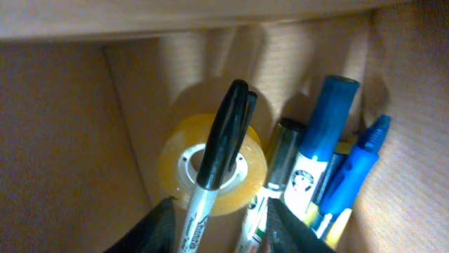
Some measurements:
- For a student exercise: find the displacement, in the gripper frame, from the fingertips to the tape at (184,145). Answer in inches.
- 0.7 inches left, 0.6 inches up and 1.1 inches forward from the fingertips.
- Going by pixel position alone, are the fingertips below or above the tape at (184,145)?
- The fingertips appear below the tape at (184,145) in the photo.
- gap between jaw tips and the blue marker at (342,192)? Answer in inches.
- About 2.5 inches.
